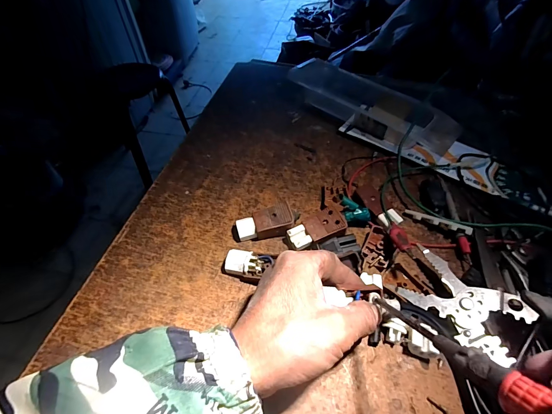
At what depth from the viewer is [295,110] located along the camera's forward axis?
467 mm

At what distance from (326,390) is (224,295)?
0.116 metres

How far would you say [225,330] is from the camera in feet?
0.644

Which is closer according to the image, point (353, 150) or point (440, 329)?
point (440, 329)

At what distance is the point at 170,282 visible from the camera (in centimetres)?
29.0

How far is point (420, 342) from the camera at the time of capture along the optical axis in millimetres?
253

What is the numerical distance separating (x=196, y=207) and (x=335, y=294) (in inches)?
7.39

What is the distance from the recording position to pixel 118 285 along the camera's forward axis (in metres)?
0.286

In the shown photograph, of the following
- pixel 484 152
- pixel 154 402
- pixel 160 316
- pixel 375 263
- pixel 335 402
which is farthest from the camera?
pixel 484 152

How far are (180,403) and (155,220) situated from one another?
213 millimetres

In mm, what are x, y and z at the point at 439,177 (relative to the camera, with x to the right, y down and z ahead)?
(206, -38, 387)

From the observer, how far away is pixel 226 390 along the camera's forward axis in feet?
0.557

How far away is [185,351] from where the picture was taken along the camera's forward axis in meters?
0.174

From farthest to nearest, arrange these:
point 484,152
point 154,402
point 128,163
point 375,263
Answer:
point 128,163, point 484,152, point 375,263, point 154,402

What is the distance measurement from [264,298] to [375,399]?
125 millimetres

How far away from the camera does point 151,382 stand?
160mm

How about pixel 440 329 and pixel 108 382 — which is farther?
pixel 440 329

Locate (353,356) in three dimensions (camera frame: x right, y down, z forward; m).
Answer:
(0.065, 0.125, 0.258)

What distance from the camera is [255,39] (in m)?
2.567

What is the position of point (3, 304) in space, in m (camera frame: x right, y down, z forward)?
(-1.015, 0.365, 1.144)

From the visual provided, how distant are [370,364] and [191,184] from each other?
0.265 m

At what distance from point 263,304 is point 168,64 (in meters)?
2.225

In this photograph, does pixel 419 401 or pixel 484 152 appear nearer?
pixel 419 401
